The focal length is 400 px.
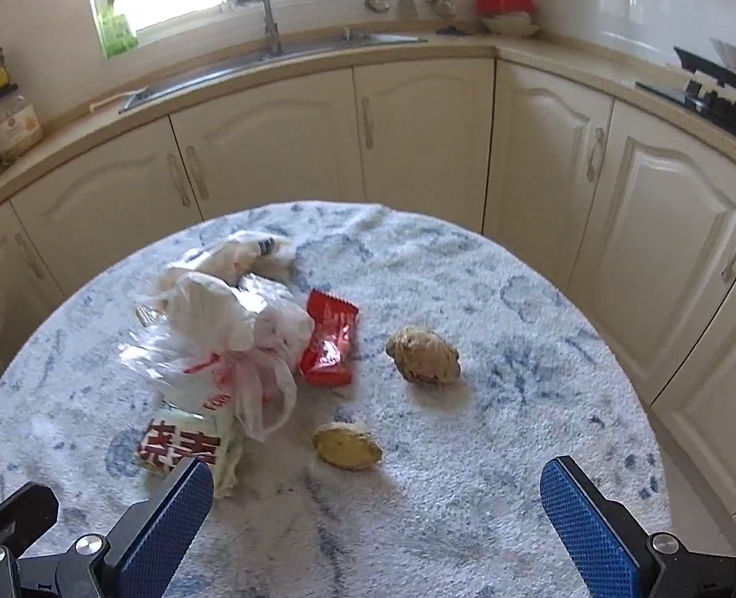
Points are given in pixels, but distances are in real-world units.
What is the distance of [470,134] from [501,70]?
22.0 cm

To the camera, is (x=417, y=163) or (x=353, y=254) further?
(x=417, y=163)

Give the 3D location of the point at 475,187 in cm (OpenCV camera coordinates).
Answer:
(33.9, -36.2, 120.7)

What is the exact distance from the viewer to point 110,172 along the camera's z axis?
2.355 ft

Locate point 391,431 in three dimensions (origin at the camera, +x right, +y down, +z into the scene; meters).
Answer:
(0.013, 0.075, 0.216)

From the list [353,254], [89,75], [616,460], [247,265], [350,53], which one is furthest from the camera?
[89,75]

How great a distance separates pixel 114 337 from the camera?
0.30 metres

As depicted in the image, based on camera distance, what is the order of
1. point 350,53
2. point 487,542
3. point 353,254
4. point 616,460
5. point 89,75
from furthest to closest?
point 89,75 → point 350,53 → point 353,254 → point 616,460 → point 487,542

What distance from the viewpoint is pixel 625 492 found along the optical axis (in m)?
0.17

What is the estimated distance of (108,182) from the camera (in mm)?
730

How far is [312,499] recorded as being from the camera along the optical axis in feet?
0.62

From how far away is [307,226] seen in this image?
1.253 ft

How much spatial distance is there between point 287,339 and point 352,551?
0.406 ft

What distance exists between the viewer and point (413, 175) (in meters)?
1.09

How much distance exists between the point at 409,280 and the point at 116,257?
852mm

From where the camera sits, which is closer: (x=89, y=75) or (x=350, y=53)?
(x=350, y=53)

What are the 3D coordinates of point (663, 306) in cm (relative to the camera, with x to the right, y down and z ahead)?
(68.2, -0.4, 73.5)

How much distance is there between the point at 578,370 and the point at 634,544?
0.20 metres

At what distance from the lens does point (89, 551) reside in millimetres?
55

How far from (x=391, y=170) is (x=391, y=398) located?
0.92 meters

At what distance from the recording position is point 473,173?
1164 mm

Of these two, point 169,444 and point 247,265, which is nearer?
point 169,444

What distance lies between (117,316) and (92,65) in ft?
3.90
